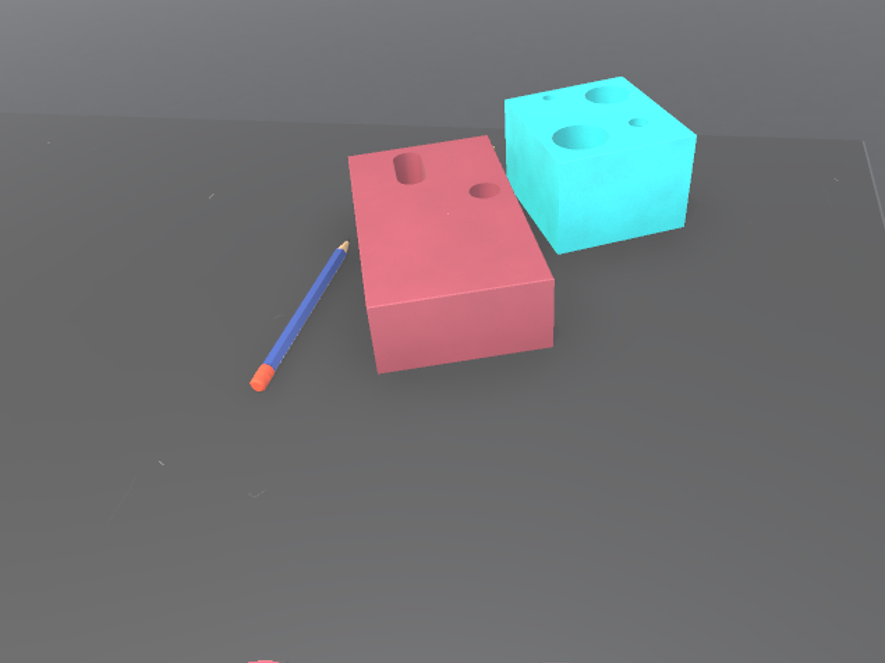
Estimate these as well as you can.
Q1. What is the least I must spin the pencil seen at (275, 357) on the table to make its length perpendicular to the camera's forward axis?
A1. 75 deg

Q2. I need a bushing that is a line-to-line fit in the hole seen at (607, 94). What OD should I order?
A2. 2.5cm

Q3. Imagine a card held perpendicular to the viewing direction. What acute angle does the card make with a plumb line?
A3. 39 deg

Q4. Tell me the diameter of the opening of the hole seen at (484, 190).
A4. 1.6cm

